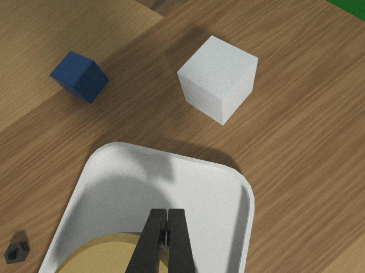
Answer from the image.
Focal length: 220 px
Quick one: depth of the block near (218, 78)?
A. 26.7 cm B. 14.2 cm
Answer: B
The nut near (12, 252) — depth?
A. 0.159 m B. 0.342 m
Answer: A
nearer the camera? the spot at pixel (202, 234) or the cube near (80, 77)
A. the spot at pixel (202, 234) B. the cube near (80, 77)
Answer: A
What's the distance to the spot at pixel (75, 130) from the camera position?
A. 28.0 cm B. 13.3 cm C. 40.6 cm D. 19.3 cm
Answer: D
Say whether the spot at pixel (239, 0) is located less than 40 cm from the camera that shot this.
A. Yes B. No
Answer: A
